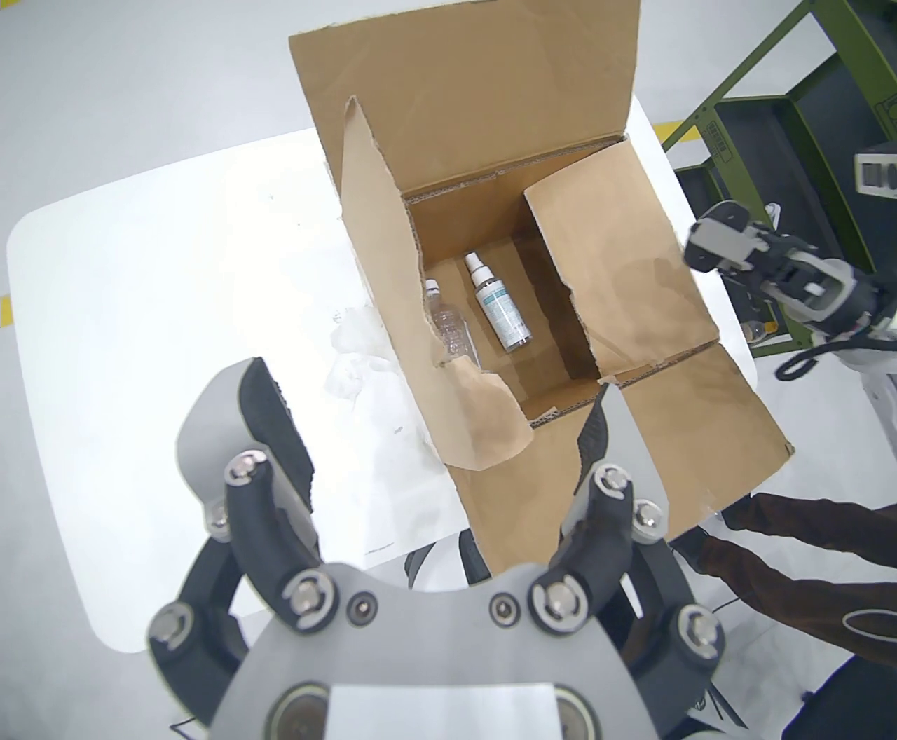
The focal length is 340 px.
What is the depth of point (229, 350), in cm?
41.5
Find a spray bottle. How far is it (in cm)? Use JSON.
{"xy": [497, 306], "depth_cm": 42.8}
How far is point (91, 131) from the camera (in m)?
0.98
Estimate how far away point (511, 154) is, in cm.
31.4
